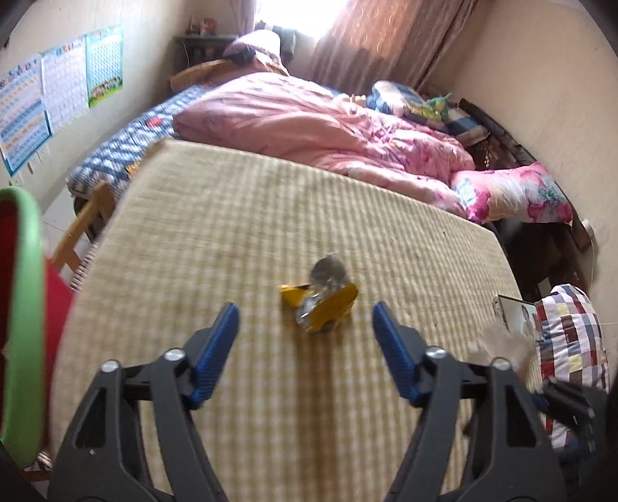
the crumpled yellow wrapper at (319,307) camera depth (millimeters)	124
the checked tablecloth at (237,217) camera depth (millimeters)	198
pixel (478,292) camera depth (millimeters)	246
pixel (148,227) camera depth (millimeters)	165
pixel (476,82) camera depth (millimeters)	1482
